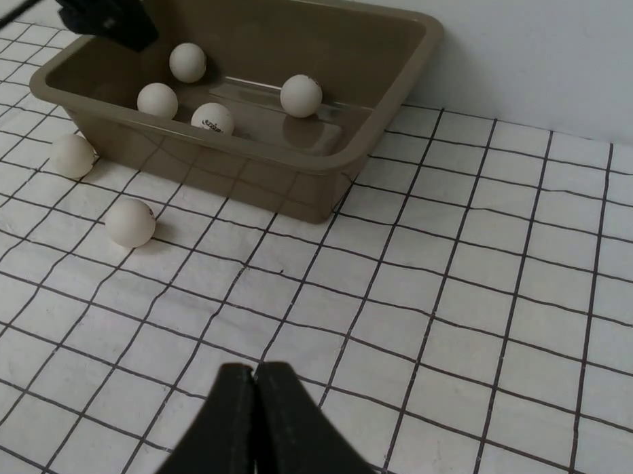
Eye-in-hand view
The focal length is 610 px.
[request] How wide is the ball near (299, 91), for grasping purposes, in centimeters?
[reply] 4.0 cm
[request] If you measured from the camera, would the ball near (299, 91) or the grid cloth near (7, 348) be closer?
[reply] the grid cloth
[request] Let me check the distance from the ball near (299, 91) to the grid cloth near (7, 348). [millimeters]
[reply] 351 mm
